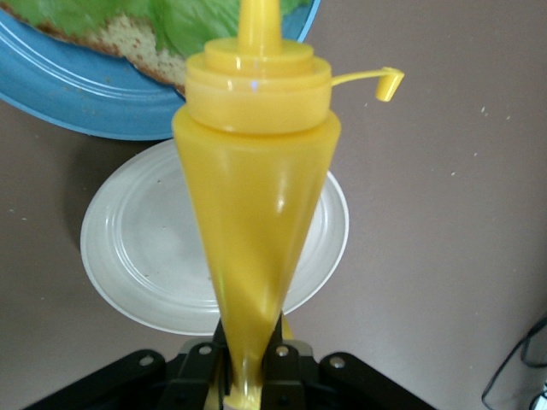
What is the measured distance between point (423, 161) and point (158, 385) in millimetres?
262

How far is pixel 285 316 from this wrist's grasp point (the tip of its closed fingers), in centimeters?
20.9

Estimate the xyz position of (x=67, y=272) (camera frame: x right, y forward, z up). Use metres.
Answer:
(-0.169, 0.266, -0.054)

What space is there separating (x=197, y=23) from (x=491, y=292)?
467 mm

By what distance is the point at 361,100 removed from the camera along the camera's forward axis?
0.789 ft

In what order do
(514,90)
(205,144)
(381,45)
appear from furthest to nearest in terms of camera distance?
(514,90)
(381,45)
(205,144)

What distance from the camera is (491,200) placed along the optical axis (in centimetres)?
33.1

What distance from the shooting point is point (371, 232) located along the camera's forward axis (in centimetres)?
31.9

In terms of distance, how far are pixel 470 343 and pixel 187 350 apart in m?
0.53

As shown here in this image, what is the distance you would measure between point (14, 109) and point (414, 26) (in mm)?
258

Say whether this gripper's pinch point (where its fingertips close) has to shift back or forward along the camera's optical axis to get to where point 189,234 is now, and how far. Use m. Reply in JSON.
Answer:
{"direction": "forward", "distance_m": 0.102}

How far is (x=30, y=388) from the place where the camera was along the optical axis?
334mm

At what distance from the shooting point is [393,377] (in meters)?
0.51

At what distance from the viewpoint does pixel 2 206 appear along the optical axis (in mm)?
223

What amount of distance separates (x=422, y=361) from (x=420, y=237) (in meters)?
0.27

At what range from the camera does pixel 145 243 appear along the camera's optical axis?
0.26 meters

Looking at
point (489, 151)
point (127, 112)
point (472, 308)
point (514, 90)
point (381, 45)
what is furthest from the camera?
point (472, 308)

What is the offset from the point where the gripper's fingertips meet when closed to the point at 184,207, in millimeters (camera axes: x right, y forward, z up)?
(-58, 86, 58)

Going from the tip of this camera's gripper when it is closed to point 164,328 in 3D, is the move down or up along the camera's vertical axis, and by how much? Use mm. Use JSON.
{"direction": "down", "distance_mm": 47}

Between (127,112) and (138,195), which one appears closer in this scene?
(127,112)

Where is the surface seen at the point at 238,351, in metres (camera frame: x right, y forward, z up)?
(-0.014, 0.123, -0.054)

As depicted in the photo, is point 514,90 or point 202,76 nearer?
point 202,76

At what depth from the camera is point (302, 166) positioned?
0.12 meters

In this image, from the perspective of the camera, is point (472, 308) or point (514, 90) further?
point (472, 308)

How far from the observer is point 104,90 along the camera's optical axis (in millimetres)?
193

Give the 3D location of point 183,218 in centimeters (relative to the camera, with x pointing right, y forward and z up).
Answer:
(-7.1, 25.6, -0.9)

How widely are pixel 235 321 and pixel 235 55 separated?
93mm
